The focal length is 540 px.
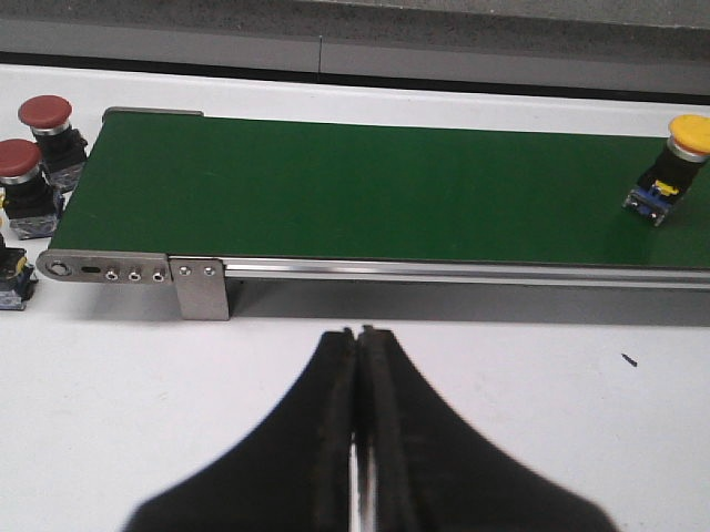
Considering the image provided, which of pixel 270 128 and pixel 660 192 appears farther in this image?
pixel 270 128

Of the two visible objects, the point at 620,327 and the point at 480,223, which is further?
the point at 620,327

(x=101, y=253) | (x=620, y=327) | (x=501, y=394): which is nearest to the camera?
(x=101, y=253)

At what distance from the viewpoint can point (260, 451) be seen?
0.234 ft

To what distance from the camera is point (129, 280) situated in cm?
35.5

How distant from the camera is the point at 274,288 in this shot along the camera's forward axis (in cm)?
42.5

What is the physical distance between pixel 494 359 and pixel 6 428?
32.5 cm

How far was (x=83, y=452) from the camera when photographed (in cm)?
33.2

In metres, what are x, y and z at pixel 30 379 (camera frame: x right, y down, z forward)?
(-0.213, 0.091, 0.359)

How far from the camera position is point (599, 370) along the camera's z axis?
1.323 feet

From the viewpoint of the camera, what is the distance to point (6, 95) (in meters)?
0.552

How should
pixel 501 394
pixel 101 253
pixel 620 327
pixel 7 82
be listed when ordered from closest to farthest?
pixel 101 253 < pixel 501 394 < pixel 620 327 < pixel 7 82

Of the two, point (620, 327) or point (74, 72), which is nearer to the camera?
point (620, 327)

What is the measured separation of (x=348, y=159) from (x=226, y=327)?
15.9 centimetres

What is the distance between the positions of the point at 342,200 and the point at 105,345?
0.194 m

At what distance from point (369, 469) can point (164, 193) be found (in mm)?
338

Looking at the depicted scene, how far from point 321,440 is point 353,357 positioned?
34mm

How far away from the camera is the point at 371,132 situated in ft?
1.493

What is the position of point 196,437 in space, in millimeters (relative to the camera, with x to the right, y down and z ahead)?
(-100, 123, 345)

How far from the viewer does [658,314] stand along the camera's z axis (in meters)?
0.444

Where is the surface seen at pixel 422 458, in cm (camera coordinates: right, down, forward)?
(0.9, 2.8, 7.1)

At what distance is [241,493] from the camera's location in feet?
0.202
